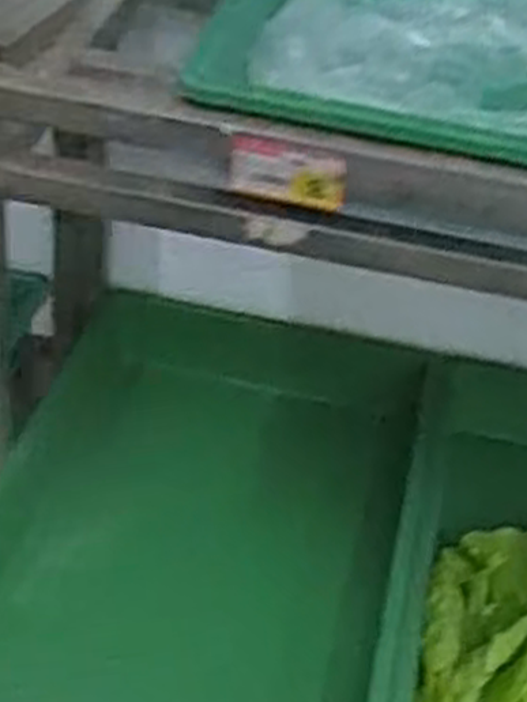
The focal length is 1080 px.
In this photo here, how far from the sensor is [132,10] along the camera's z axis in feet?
3.83

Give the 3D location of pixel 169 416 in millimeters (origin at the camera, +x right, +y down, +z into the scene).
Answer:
(-111, 78, 1272)

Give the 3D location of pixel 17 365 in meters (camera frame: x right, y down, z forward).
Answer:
(-0.291, 0.017, 1.269)

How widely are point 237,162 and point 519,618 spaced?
40.7 centimetres

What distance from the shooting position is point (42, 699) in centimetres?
96.8

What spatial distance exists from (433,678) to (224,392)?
0.53 m

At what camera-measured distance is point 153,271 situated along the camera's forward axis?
138.0cm

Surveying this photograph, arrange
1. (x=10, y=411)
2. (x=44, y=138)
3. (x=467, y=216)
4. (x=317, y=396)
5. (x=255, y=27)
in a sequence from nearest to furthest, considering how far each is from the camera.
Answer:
(x=467, y=216)
(x=44, y=138)
(x=255, y=27)
(x=10, y=411)
(x=317, y=396)

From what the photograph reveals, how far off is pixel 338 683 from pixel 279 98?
1.778 ft

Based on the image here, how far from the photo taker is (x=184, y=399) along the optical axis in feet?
4.19

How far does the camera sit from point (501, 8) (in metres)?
1.00

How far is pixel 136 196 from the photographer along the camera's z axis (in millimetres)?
773

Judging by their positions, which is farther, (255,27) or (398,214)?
(255,27)

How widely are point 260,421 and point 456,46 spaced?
1.554ft

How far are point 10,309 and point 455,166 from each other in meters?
0.72

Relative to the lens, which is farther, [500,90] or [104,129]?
[500,90]

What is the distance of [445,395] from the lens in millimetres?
1228

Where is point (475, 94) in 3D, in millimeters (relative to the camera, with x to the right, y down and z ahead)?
(172, -207, 923)

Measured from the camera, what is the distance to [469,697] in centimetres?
80.1

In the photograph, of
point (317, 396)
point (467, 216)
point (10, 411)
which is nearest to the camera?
point (467, 216)

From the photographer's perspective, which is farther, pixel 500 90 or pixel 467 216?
pixel 500 90

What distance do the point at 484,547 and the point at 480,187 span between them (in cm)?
38.5

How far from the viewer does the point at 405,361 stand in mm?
1245
